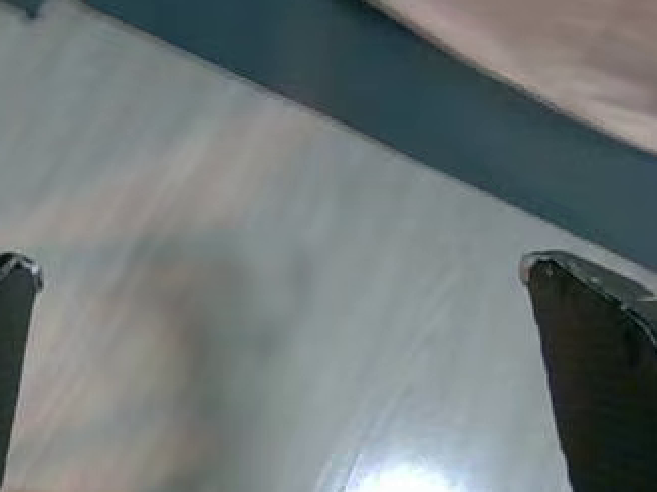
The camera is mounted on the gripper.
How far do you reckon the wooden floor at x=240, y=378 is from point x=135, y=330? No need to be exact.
0.11 m
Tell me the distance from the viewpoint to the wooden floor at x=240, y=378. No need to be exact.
0.77 m
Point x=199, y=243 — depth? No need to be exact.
0.80 m
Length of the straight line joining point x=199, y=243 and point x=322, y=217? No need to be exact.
0.12 m
